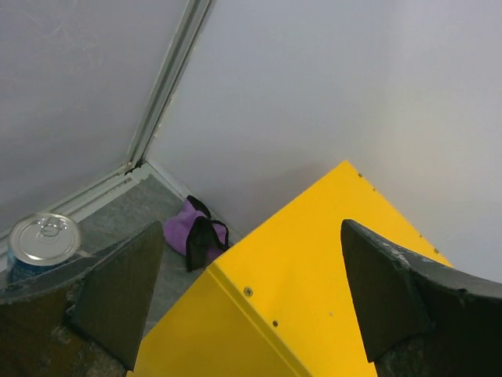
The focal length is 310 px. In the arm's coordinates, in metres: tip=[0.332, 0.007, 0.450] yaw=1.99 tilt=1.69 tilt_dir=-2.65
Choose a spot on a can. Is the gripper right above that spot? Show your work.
Can: at (44, 239)
Spot straight below the gripper: (174, 308)
Offset right in the image ≈ -0.125 m
Offset up in the image ≈ 0.162 m
Image right, in the arm's axes = (cos(yaw), sin(yaw)) = (cos(1.99), sin(1.99)) = (-0.407, 0.913)
Image up, in the arm's axes = (-sin(yaw), cos(yaw)) = (-0.913, -0.407)
Move = offset right × image right + offset up × image up = -0.125 × (-0.407, 0.913) + 0.162 × (-0.913, -0.407) = (-0.097, -0.180) m
Target = tip + move = (0.332, 0.007) + (-0.097, -0.180) = (0.235, -0.173) m
Distance to move = √((-0.097)² + (-0.180)²) = 0.204 m
Lined up (within 0.02 m)? 0.204 ≥ 0.02, so no
